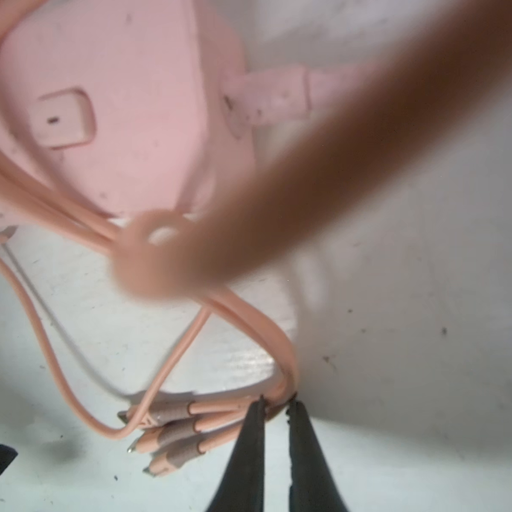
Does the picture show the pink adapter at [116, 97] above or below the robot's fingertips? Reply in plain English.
In the picture, the pink adapter at [116, 97] is above the robot's fingertips.
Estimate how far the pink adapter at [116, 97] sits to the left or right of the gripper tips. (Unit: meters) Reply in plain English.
The sideways correction needed to align the end effector with the pink adapter at [116, 97] is 0.036 meters left.
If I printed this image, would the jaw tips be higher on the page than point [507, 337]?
No.
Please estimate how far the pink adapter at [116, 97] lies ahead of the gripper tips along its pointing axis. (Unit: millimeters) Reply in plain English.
The approach depth from the fingertips to the pink adapter at [116, 97] is about 8 millimeters.
